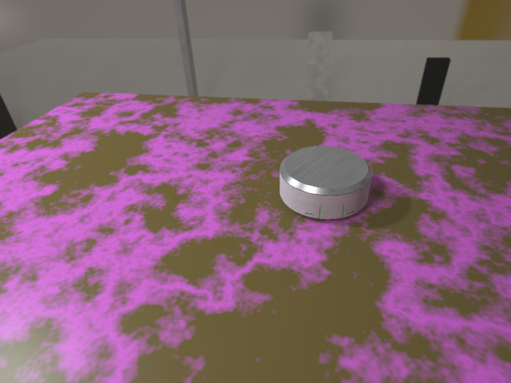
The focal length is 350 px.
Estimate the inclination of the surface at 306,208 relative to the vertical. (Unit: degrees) 0
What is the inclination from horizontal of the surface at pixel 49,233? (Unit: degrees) 0
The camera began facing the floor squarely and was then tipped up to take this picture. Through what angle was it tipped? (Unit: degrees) 55
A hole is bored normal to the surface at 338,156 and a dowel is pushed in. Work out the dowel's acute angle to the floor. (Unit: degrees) 90
